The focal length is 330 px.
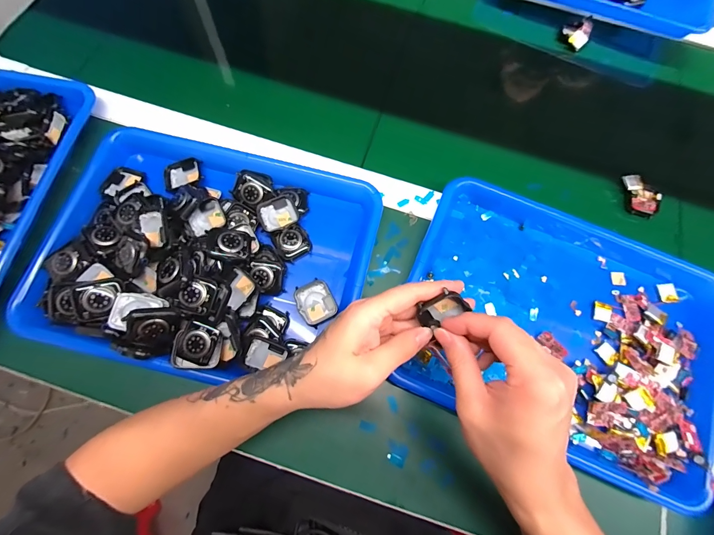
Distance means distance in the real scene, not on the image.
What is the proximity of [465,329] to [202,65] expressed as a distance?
0.992 metres

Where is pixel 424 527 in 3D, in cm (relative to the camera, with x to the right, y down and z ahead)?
(8.2, 31.5, 40.3)

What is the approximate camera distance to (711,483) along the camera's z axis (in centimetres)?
30.8

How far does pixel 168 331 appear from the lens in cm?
31.2

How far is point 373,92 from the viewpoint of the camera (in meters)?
1.027

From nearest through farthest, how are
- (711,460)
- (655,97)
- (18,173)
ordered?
(711,460) → (18,173) → (655,97)

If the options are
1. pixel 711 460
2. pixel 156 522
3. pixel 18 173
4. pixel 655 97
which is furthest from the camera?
pixel 655 97

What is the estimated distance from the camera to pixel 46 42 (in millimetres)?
538

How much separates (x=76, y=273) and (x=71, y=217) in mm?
75

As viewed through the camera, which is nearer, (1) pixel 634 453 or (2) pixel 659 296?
(1) pixel 634 453

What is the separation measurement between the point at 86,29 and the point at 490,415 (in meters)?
0.869

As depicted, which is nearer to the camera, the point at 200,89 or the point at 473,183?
the point at 473,183

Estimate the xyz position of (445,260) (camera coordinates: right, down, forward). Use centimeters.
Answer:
(10.2, -0.8, 38.1)

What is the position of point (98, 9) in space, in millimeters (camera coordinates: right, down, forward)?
(-464, -465, 598)

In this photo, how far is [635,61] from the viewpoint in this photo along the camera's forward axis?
526 millimetres

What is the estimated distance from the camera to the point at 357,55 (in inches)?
37.85

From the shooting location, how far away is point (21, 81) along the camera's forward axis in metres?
0.418

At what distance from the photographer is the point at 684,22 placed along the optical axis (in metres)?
0.480

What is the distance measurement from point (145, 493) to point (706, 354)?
552 mm

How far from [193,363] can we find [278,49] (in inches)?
35.16

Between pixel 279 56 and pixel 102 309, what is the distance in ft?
2.831

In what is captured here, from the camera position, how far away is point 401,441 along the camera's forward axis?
334 mm

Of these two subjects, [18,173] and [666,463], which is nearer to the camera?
[666,463]
